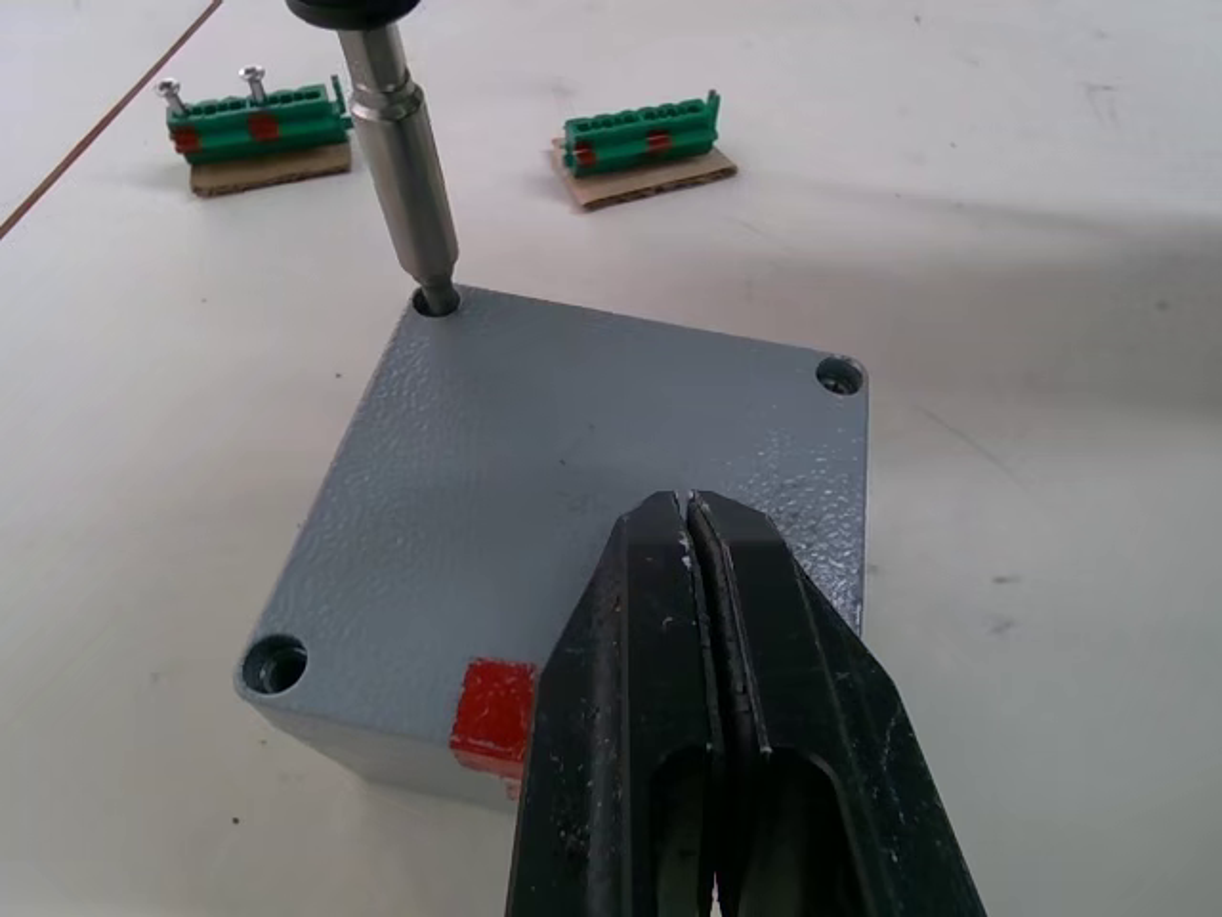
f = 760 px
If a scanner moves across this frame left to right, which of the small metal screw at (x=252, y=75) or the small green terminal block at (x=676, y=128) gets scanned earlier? The small metal screw
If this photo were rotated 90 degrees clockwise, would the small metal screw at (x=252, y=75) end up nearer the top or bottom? Top
